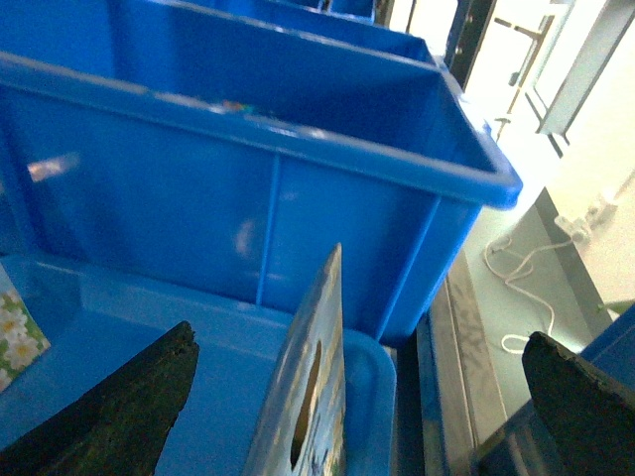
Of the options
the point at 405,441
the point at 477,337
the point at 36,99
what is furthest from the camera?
the point at 477,337

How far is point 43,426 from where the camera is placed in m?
0.065

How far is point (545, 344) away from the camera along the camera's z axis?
0.092 meters

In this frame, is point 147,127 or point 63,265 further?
point 63,265

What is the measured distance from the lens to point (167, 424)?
86 millimetres

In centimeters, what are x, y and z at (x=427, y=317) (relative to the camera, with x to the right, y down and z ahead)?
(8.6, 6.2, 34.2)

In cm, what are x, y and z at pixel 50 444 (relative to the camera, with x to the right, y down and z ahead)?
(-4.3, 3.1, 6.1)

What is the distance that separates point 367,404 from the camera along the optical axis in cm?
26.3

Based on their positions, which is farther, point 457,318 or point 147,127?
point 457,318

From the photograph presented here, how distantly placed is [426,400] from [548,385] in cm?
22.0

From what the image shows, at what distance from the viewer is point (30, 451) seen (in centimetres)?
6.0

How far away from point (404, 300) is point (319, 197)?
107 mm

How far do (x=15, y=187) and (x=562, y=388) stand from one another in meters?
0.333

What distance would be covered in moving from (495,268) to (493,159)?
1.502 metres

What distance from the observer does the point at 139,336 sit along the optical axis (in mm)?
303

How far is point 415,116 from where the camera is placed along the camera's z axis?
0.519 m

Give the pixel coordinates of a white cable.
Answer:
(516, 288)

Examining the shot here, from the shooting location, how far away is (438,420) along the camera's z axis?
0.269 metres
